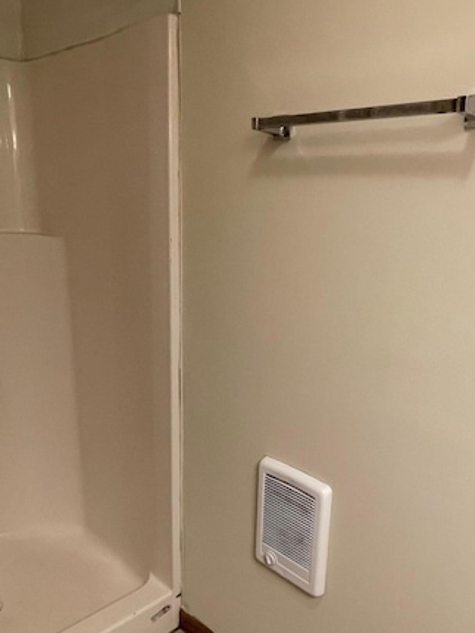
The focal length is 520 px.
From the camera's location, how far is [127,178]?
1477 millimetres

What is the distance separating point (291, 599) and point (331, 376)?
597mm

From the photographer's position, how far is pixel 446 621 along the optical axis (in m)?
0.88

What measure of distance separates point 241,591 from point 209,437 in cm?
42

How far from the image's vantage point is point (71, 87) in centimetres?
164

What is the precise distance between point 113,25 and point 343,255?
0.95 metres

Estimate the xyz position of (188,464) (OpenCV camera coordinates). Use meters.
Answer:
(-0.12, 0.42, 1.47)

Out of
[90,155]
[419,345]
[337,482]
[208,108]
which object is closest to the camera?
[419,345]

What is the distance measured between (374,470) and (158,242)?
0.79m

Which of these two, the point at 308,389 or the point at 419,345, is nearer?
the point at 419,345

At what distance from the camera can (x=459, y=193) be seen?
80 cm

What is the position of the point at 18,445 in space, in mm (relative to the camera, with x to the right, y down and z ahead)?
(-732, 454, 1907)

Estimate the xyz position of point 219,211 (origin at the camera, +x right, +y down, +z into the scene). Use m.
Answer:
(-0.03, -0.24, 1.25)

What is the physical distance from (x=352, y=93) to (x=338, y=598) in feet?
3.38

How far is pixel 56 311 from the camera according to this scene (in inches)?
71.5

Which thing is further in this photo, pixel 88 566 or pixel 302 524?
pixel 88 566

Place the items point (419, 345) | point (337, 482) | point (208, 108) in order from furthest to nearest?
1. point (208, 108)
2. point (337, 482)
3. point (419, 345)

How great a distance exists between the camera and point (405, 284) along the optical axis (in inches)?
34.9

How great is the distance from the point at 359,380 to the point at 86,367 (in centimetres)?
106

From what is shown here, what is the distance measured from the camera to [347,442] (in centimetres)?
102

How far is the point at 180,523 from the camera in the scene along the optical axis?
5.02 ft

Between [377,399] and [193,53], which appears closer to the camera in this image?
[377,399]

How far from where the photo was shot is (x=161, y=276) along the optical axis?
4.62ft
